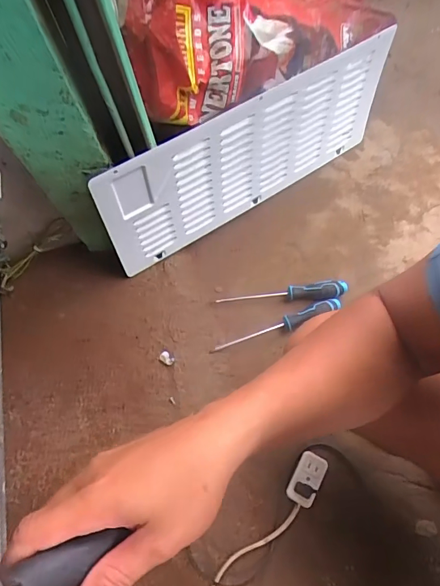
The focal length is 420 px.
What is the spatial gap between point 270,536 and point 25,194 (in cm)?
67.0

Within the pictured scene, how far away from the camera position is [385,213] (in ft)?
2.950

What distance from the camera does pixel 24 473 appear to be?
71.9 centimetres

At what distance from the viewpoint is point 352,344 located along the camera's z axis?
0.365 meters

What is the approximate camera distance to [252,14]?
0.658 m

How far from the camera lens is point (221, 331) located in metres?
0.809

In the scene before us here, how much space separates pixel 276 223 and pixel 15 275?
53.6 cm

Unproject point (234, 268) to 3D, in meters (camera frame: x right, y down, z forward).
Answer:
(0.030, -0.050, 0.870)

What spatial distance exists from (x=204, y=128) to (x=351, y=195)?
42.0cm

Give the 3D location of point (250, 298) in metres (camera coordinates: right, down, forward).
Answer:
(0.060, 0.012, 0.825)

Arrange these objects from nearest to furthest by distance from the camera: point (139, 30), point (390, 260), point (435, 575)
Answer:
point (139, 30), point (435, 575), point (390, 260)

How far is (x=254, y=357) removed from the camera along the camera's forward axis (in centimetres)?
80.2

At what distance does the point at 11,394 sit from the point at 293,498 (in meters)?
0.526

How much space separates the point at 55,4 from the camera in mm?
416

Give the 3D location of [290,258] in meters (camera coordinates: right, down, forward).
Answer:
(0.148, -0.073, 0.895)

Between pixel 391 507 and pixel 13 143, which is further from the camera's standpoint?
pixel 391 507

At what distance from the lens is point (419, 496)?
2.344ft

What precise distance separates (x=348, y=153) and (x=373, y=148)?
61mm

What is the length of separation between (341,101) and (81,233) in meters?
0.552

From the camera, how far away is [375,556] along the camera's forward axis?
0.674m

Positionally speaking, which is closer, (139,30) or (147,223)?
(139,30)

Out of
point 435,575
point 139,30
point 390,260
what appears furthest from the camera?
point 390,260

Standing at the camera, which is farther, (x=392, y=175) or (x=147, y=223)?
(x=392, y=175)
